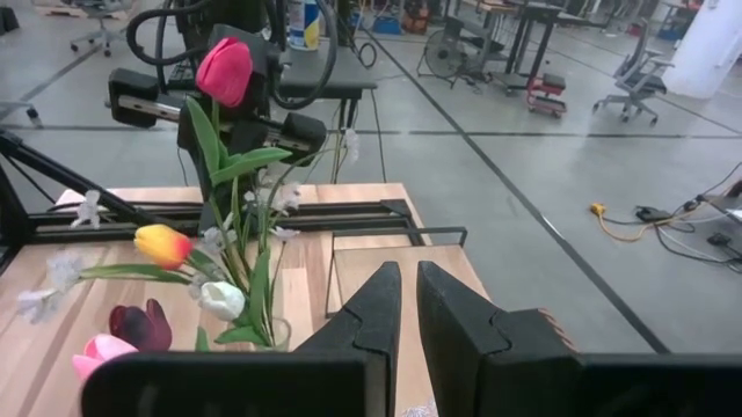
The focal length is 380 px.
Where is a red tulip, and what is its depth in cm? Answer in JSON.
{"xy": [223, 70], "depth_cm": 27.1}
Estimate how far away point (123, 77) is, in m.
0.308
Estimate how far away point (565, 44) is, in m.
5.145
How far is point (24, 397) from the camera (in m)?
0.469
